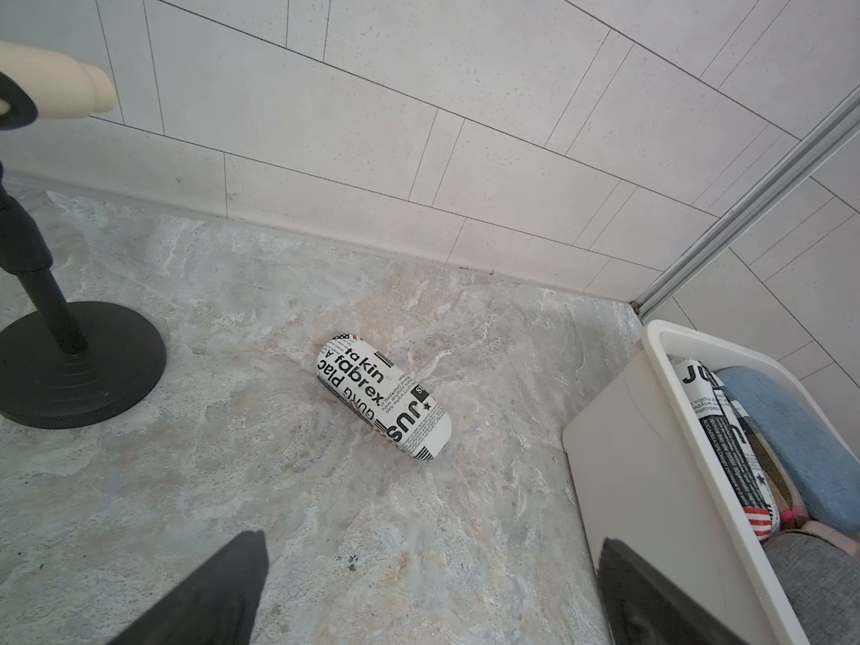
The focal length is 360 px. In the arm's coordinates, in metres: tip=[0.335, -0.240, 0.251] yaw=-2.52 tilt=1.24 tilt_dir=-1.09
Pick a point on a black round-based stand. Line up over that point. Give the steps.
Black round-based stand: at (48, 388)
Spot straight below the gripper: (311, 636)
Offset right in the picture ≈ -0.229 m
Offset up in the picture ≈ 0.135 m
Picture right, in the arm's axes = (cos(yaw), sin(yaw)) = (cos(-2.52), sin(-2.52)) = (-0.813, -0.582)
Picture up, in the arm's axes = (-sin(yaw), cos(yaw)) = (0.582, -0.813)
Move = offset right × picture right + offset up × picture up = -0.229 × (-0.813, -0.582) + 0.135 × (0.582, -0.813) = (0.265, 0.024) m
New position = tip + move = (0.335, -0.240) + (0.265, 0.024) = (0.600, -0.216) m
Length of the move = √(0.265² + 0.024²) = 0.266 m
Lined up to begin with (within 0.02 m)? 0.266 ≥ 0.02, so no
